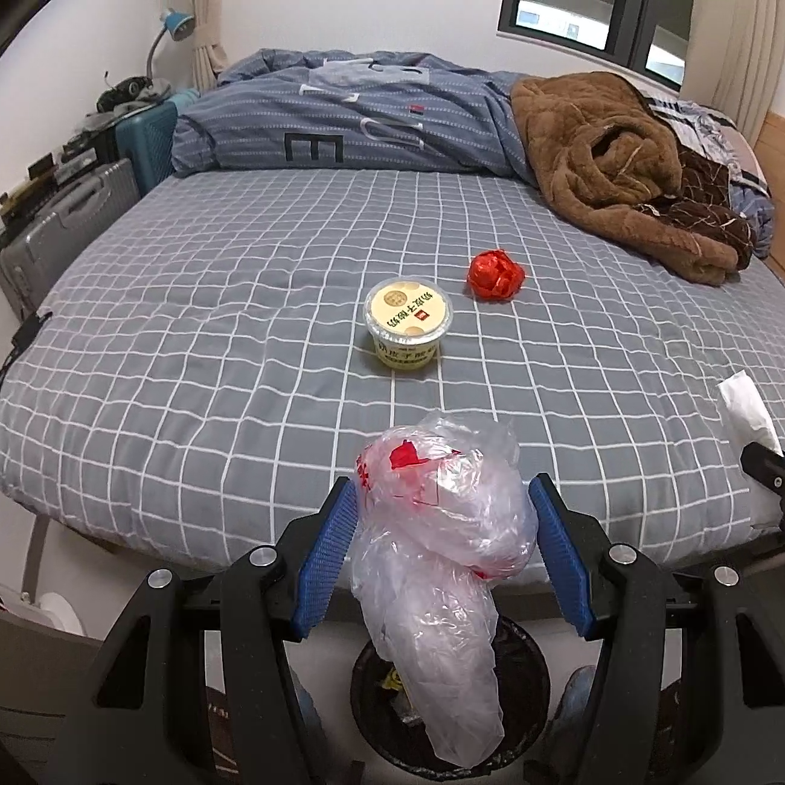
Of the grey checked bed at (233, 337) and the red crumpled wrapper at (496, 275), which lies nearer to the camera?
The grey checked bed.
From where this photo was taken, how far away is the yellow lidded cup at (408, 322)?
34.3 cm.
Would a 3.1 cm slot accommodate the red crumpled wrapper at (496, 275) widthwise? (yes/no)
No.
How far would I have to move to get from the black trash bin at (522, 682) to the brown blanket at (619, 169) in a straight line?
101.5 cm.
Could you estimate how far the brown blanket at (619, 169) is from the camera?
65.9 cm.
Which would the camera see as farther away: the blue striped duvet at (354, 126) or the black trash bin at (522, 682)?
The blue striped duvet.
